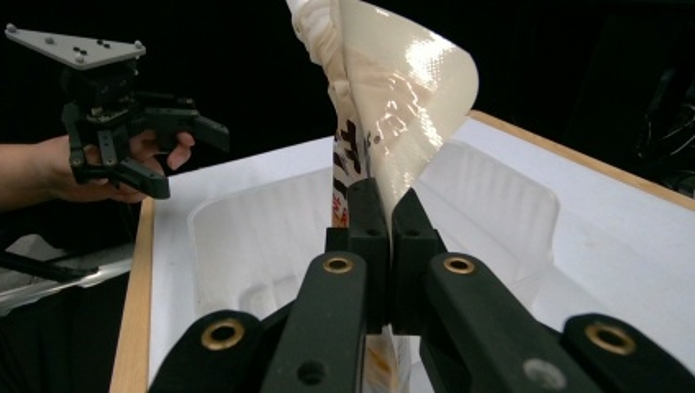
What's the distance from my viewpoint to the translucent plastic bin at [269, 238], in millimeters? I'd estimate 291 millimeters.
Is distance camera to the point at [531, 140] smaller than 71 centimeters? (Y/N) Y
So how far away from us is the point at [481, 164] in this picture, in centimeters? It's 29.1 centimeters away.
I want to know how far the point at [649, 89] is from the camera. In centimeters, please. Its depth is about 121.0 centimeters.
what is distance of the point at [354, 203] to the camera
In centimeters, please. 9.8 centimeters or so.
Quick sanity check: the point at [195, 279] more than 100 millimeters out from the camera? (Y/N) Y
